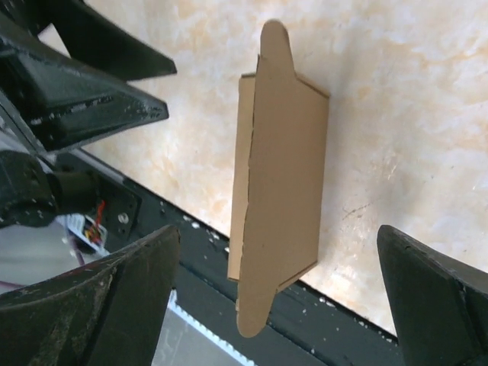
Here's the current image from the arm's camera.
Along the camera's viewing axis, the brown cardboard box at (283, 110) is 0.252 meters out.
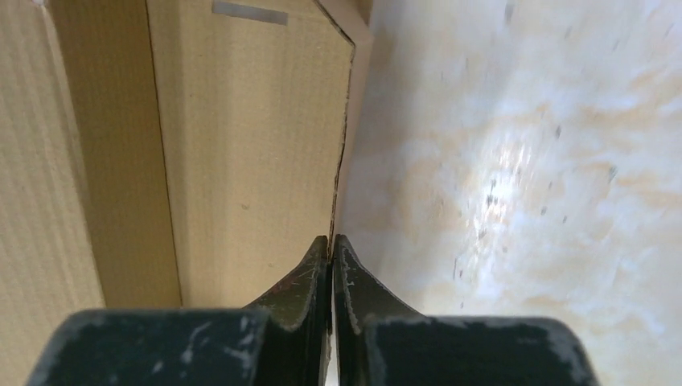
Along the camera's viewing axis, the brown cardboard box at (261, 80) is 0.167 meters out.
